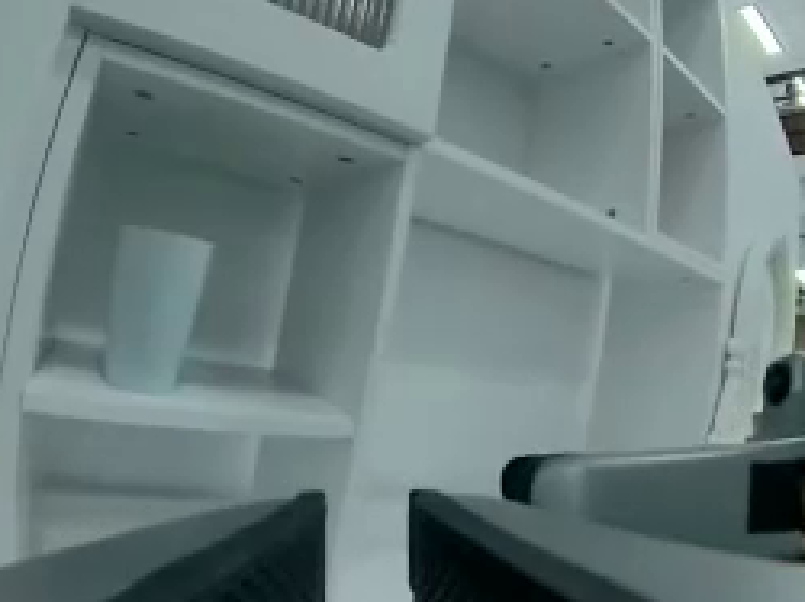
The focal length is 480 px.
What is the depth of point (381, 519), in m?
0.67
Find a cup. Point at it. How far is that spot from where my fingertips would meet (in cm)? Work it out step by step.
Where the fingertips would meet: pixel (393, 477), depth: about 11.0 cm
Cup: pixel (156, 310), depth: about 33.5 cm
Ahead = object depth - fingertip depth = 33.5 - 11.0 = 22.5 cm
Right of the fingertips: about -15.5 cm
Down from the fingertips: about -1.2 cm
Distance = sqrt(ahead^2 + right^2 + down^2) = sqrt(22.5^2 + (-15.5)^2 + (-1.2)^2) = 27.3 cm
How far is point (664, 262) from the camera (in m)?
0.69
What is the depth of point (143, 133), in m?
0.45
